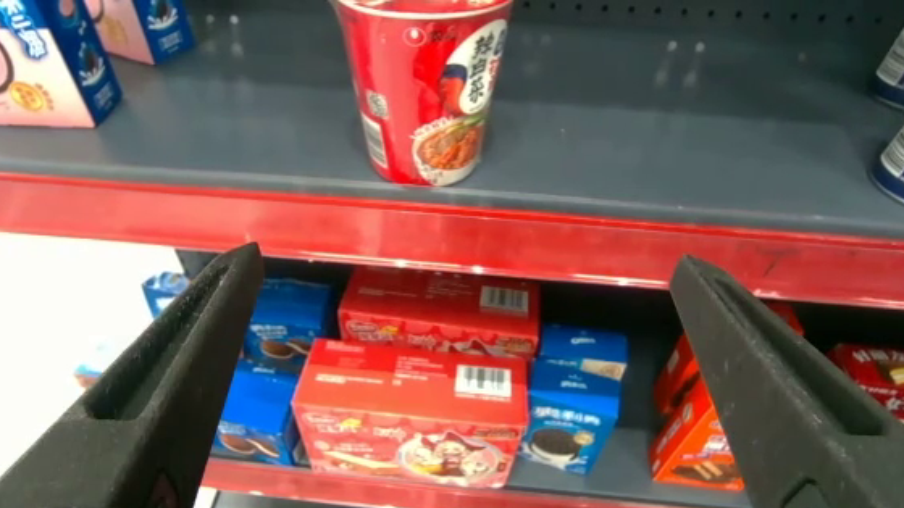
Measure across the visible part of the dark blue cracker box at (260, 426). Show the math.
True size ≈ 10.7 cm
Endpoints: (252, 459), (273, 375)
Size in the image = √((273 − 252)² + (459 − 375)²) = 87 px
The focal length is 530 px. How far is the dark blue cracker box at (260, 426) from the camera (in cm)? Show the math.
Distance = focal length × true size / size in the image = 530 × 10.7 / 87 = 65.2 cm
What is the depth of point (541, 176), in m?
0.337
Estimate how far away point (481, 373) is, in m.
0.558
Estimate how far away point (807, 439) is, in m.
0.078
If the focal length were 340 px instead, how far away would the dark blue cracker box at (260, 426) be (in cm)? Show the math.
Distance = focal length × true size / size in the image = 340 × 10.7 / 87 = 41.8 cm
